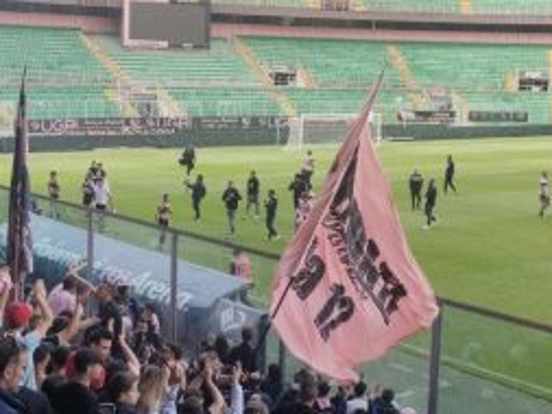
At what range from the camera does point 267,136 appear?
54555mm

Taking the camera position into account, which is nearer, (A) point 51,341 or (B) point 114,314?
(A) point 51,341

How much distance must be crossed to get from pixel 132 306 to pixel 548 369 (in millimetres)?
5862

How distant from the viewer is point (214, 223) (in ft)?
91.3

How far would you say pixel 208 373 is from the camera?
741cm

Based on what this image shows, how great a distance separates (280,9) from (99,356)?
63.9 meters

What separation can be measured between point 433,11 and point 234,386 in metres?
68.2

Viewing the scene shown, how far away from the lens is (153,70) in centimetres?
6079

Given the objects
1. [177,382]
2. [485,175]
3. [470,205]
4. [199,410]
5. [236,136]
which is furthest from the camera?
[236,136]

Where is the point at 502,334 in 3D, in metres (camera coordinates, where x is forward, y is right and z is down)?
(10.62, 2.32, 1.31)

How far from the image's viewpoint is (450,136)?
58.4 m

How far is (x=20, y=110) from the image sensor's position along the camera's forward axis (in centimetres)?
1116

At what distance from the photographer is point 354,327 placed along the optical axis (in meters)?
8.86

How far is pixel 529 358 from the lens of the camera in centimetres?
1044

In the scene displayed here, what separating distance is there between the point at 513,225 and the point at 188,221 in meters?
8.71

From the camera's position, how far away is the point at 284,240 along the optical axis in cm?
2554

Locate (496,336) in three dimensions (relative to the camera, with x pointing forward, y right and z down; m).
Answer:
(10.68, 2.27, 1.34)

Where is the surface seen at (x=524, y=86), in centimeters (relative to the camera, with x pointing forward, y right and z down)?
(6990, 1674, -817)

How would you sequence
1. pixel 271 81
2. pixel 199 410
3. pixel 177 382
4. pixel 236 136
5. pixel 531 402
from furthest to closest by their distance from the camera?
1. pixel 271 81
2. pixel 236 136
3. pixel 531 402
4. pixel 177 382
5. pixel 199 410

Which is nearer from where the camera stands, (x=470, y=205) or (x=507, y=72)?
(x=470, y=205)

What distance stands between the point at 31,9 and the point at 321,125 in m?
19.9

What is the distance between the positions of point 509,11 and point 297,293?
6902 centimetres

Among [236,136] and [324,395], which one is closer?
[324,395]
